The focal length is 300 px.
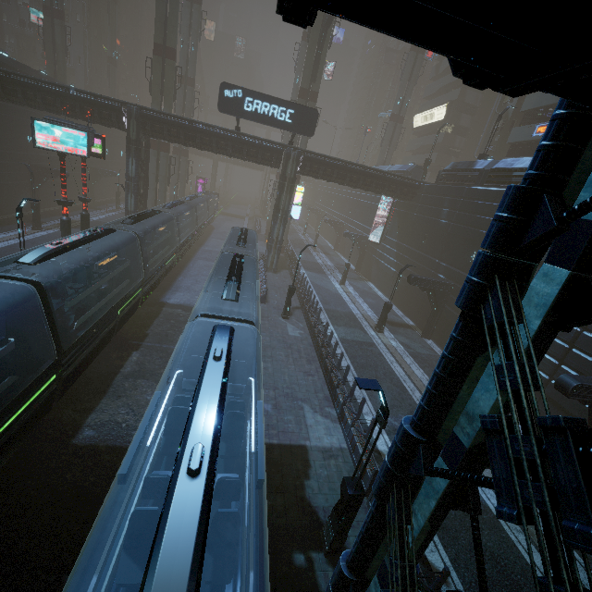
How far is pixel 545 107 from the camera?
28391mm

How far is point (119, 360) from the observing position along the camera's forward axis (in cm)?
1529

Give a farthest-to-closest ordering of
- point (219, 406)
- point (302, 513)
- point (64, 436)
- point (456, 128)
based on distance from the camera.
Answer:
point (456, 128) > point (64, 436) > point (302, 513) > point (219, 406)

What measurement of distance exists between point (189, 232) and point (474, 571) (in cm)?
3311

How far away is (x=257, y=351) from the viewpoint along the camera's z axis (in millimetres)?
16875

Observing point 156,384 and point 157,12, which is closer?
point 156,384

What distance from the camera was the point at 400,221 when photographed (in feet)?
106

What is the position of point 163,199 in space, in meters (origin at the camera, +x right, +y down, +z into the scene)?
(-16.21, -11.81, 36.16)

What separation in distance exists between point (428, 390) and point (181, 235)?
1089 inches

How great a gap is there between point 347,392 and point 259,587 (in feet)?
29.4

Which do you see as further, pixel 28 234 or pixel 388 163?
pixel 388 163

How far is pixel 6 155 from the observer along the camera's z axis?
2839cm

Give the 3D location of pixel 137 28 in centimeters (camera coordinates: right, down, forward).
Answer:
(-3805, -6423, 7100)

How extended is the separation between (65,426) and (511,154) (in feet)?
139

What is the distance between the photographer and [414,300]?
2748 centimetres

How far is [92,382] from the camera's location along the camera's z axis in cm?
1352

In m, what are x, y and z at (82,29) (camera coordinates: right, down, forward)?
(-37.16, -46.51, 51.59)

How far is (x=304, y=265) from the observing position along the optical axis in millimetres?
37188

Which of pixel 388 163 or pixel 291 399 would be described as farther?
pixel 388 163

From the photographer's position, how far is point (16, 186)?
98.3 feet

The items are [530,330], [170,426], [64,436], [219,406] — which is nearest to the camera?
[530,330]

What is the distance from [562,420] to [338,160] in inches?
1173

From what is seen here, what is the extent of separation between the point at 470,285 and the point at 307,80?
38.4 meters
